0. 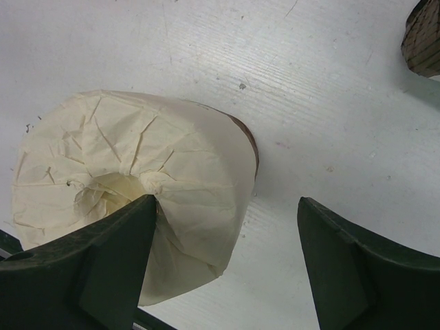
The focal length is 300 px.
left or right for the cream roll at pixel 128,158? left
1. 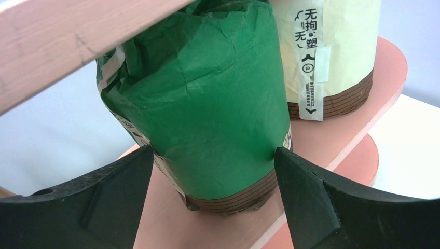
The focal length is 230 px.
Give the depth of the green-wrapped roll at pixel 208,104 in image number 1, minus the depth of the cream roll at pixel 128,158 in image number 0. -3.3 centimeters
